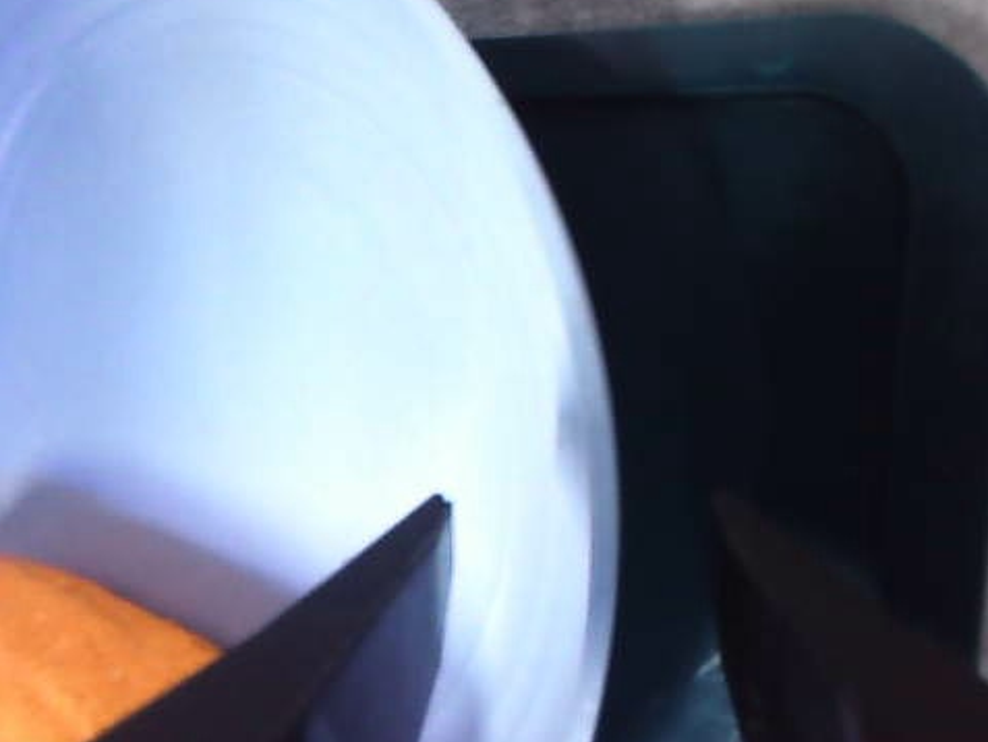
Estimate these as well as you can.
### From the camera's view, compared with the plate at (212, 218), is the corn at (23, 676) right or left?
Left.

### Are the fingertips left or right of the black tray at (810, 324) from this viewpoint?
Left.

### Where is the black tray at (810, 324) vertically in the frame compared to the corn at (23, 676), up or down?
Up.

